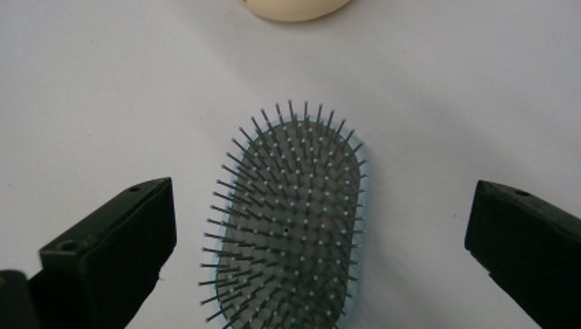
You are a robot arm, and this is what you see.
Input: Quick check: how far is the point at (178, 166) from the point at (532, 39)? Measure in centimeters.
Output: 22.0 cm
Input: Estimate the camera's range to the point at (532, 39). Measure in centimeters.
Output: 17.1 cm
Input: distance camera the point at (539, 151)
Measure in centimeters.
Output: 15.4 cm
